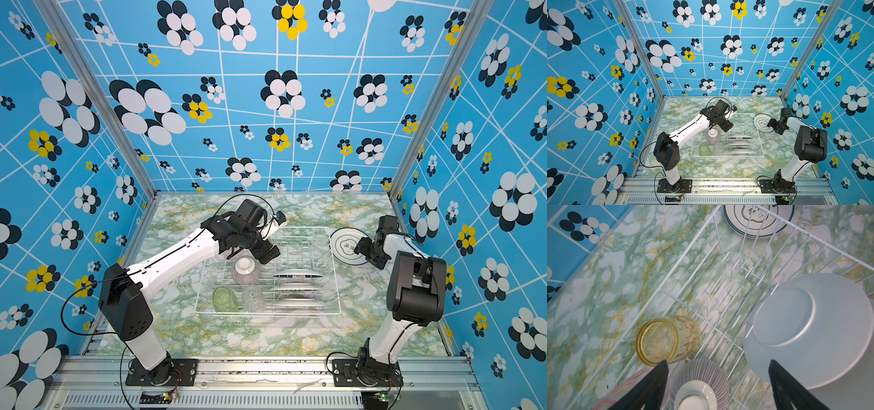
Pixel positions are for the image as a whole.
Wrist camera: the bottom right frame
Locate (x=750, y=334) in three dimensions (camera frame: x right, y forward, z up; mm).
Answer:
(59, 210, -59)

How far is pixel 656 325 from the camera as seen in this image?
0.546ft

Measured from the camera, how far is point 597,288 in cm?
30.1

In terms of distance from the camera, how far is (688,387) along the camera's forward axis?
190mm

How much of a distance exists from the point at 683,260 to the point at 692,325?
17.3 cm

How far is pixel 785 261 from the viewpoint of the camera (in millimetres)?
293

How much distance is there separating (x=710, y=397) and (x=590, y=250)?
1.616ft

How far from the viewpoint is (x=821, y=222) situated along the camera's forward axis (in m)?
0.308

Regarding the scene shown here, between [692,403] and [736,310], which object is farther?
[736,310]

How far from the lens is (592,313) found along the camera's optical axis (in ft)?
0.952

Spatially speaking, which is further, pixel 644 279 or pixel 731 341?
pixel 644 279

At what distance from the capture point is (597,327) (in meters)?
0.284

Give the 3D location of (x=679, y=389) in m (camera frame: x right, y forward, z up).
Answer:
(-0.065, 0.194, -0.141)

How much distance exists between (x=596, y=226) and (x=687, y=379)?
458mm

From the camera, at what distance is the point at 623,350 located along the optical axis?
27.2cm

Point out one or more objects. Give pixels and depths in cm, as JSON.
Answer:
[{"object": "pink tumbler", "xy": [616, 393], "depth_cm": 16.0}, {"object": "yellow tumbler", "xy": [667, 339], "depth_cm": 16.2}, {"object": "dividers", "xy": [732, 263], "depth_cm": 29.8}]

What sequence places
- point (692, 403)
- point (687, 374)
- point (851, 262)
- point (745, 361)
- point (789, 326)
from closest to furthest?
point (789, 326) < point (692, 403) < point (687, 374) < point (745, 361) < point (851, 262)

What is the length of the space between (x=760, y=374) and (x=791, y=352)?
56 mm
